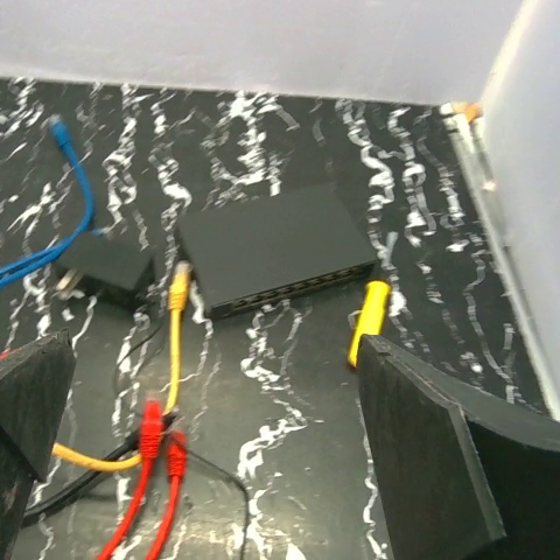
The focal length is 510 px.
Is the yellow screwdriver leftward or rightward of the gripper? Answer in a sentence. To bring the tool in line with the yellow screwdriver, nudge it right.
